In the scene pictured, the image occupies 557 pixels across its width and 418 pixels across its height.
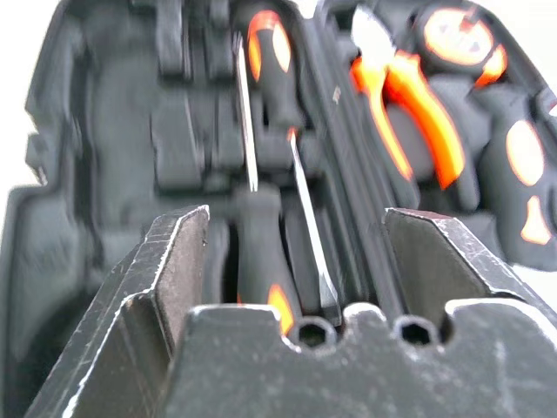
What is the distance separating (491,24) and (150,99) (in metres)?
0.234

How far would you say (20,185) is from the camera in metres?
0.141

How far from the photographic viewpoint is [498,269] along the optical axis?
0.064 meters

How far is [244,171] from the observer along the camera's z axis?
0.551ft

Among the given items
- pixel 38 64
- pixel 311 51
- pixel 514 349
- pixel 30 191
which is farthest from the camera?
pixel 311 51

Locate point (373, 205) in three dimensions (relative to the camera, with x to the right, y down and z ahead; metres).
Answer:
(0.046, 0.000, 0.163)

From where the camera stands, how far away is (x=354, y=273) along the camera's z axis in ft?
0.490

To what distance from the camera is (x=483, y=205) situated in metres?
0.178

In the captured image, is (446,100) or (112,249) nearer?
(112,249)

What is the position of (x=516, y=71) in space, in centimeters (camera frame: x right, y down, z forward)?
(15.6, -8.7, 22.5)

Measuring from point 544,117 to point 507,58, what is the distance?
51 millimetres

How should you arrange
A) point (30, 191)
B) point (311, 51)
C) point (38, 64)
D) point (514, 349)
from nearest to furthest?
point (514, 349) < point (30, 191) < point (38, 64) < point (311, 51)

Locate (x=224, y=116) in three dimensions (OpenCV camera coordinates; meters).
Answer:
(-0.027, -0.048, 0.185)

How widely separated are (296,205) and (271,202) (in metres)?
0.014

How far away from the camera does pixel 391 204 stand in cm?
16.6

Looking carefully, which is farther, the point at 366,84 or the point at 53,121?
the point at 366,84

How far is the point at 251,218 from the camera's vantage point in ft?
0.510

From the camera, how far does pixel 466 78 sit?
219mm

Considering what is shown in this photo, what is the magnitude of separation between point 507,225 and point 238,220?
13.2 centimetres

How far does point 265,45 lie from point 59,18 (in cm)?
11.3

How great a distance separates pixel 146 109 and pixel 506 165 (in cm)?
19.7

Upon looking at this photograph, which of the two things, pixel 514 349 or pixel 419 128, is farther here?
pixel 419 128

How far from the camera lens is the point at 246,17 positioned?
0.219 m
